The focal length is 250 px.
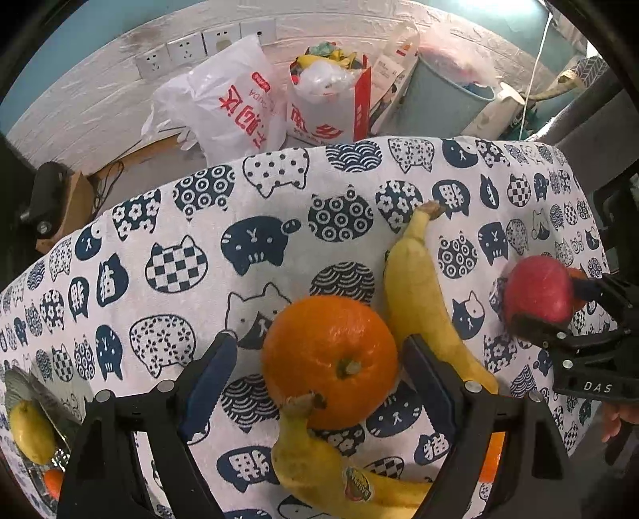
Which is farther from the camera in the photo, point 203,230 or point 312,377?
point 203,230

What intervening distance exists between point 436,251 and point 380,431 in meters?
0.131

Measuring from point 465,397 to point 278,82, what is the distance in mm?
625

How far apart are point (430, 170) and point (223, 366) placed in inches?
7.42

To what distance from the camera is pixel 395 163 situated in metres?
0.159

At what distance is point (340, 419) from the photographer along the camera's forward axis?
8.7 centimetres

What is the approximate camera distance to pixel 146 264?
0.124m

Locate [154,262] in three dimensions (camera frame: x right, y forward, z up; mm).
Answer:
(-99, 126, 4)

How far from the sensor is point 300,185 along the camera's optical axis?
0.486ft

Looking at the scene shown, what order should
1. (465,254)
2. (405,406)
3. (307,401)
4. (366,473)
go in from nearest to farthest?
(307,401) → (366,473) → (405,406) → (465,254)

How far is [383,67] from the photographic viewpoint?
46.2 cm

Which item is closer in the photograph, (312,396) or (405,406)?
(312,396)

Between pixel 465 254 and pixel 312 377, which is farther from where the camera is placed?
pixel 465 254

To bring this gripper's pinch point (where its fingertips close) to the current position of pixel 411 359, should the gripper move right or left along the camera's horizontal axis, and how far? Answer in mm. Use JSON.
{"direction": "right", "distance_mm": 41}

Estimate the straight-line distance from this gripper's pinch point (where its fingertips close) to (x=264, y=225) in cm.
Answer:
7.0

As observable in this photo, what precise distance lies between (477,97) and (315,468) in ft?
2.285

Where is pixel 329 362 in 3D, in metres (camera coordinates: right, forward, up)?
(0.004, 0.087, -0.035)

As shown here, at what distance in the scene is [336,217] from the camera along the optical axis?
0.501 ft

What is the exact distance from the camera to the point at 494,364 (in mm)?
152

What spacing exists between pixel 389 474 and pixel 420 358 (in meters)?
0.111

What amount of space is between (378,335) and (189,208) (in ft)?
0.424

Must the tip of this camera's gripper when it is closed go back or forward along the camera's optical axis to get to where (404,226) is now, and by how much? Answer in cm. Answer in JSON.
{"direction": "forward", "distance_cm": 2.7}

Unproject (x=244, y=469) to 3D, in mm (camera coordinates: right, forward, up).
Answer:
(-44, 105, -119)

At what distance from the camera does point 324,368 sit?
3.38 inches

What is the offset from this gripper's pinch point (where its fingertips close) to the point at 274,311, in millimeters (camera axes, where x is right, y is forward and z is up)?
(-25, 8, 10)

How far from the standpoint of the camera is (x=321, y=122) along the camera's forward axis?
45.6cm

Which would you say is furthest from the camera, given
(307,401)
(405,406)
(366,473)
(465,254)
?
(465,254)
